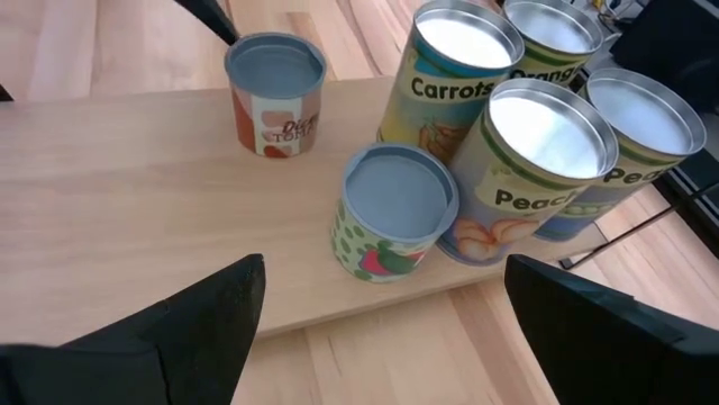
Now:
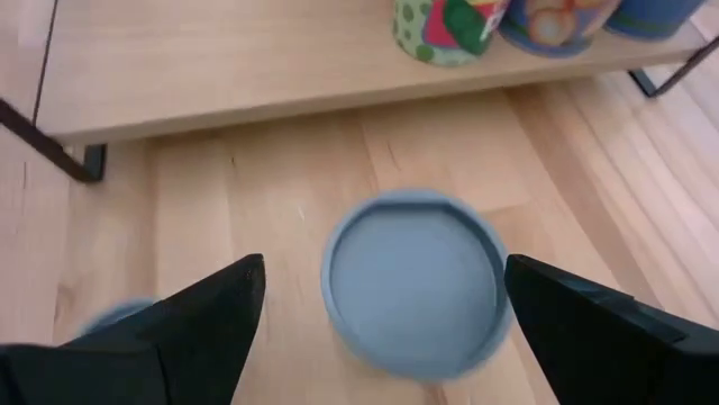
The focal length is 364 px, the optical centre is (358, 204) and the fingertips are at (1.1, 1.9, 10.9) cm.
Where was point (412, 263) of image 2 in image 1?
out of view
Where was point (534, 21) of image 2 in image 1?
[461, 243]
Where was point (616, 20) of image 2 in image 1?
[541, 231]
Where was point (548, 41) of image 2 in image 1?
[475, 257]
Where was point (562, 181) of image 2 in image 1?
[494, 370]
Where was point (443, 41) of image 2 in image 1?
[378, 271]
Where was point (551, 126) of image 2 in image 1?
[485, 309]
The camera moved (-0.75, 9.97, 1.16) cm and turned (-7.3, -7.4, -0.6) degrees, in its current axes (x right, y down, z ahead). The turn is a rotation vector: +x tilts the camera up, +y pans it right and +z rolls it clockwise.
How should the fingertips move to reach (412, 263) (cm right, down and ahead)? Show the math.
In image 1: out of view, so can't triangulate
Depth ~ 16.6 cm
Right of the camera = (x - centre x) * depth / focal length = (412 - 358) * 16.6 / 364 = 2.5 cm
Down from the camera = (y - centre y) * depth / focal length = (263 - 204) * 16.6 / 364 = 2.7 cm
From the fingertips = (right, down, depth) - fingertips = (2.5, 2.7, 16.6) - (1.1, 1.9, 10.9) = (1.4, 0.8, 5.7) cm
Between the fingers? no
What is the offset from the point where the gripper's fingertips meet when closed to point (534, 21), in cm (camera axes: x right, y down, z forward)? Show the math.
In image 1: (461, 243)
Lens distortion: small
With the camera's turn undone = (461, 243) rotated by (7.3, 7.4, 0.6) degrees = (513, 199)
Shift in y = 199 - 21 = 178 px
Pixels from centre = 199 - 204 = -5 px
Depth = (focal length * move down - pixels from centre * move ahead) / shift = (364 * 9.97 - (-5) * 1.16) / 178 = (3629.08 - (-5.8)) / 178 = 3634.88 / 178 = 20.4 cm
Right of the camera = (x - centre x) * depth / focal length = (534 - 358) * 20.4 / 364 = 9.9 cm
Down from the camera = (y - centre y) * depth / focal length = (21 - 204) * 20.4 / 364 = -10.3 cm
From the fingertips = (right, down, depth) - fingertips = (9.9, -10.3, 20.4) - (1.1, 1.9, 10.9) = (8.8, -12.2, 9.5) cm
Between the fingers? no
